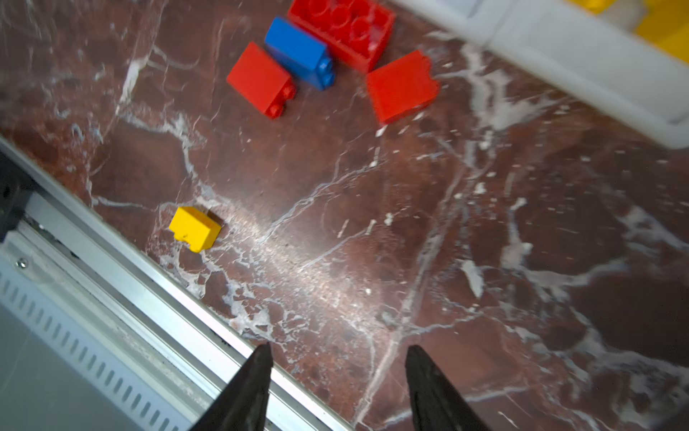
Straight-line distance from the fingertips of the gripper to the blue lego at <295, 48>: greater than 70 mm? (yes/no)
yes
which way does the red lego at <259, 78> move in the image to get to the yellow brick at <195, 229>, up or down?
down
Quick check: is the hand left or right of the red lego at <259, 78> in the frame?
right
right or left: where does the small red studded plastic brick at <403, 87> have to go to get to the blue lego at <295, 48>?
left
Which horizontal way, in image terms, does the yellow brick at <195, 229> need to be moved to align with the gripper?
right
Should the gripper be moved down or up in the picture so that it moves away from the small red studded plastic brick at <403, 87>?
down
